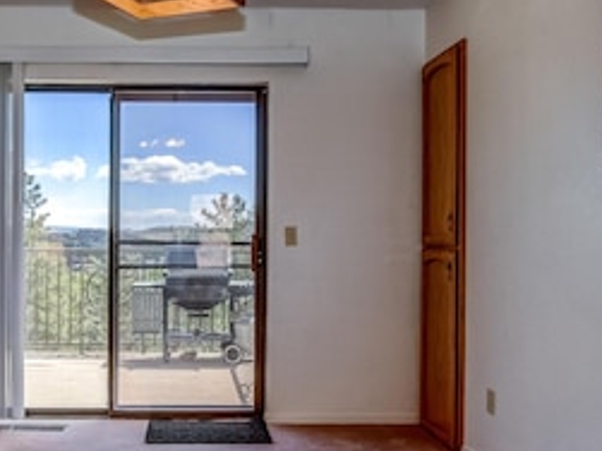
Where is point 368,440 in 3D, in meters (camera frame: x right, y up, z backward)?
(0.34, -1.19, -4.08)

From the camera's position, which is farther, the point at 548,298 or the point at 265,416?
the point at 265,416

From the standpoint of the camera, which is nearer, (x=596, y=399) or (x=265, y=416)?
(x=596, y=399)

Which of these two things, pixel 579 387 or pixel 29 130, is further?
pixel 29 130

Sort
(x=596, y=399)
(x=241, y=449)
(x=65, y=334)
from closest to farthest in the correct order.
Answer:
(x=596, y=399) → (x=241, y=449) → (x=65, y=334)

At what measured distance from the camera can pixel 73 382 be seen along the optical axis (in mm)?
4789

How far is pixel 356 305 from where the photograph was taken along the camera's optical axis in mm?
4478

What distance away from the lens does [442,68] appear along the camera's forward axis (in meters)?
4.21

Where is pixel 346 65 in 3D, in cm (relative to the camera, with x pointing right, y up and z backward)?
(25, 98, -449)

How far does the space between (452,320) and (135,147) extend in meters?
2.11

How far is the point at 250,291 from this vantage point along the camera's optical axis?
451 cm

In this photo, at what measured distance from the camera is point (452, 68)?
406cm

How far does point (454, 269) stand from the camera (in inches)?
157

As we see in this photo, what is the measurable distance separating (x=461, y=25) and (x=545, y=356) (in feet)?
5.97

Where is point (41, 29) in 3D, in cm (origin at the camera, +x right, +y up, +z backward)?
(-159, 120, -416)

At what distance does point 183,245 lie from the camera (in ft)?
14.5

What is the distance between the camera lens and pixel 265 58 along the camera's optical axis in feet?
14.1

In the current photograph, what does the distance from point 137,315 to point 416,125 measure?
2086mm

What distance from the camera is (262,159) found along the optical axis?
4476mm

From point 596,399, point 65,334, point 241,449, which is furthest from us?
point 65,334

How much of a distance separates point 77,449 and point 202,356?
43.5 inches

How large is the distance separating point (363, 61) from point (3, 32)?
222cm

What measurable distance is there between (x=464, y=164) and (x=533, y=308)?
1.00 metres
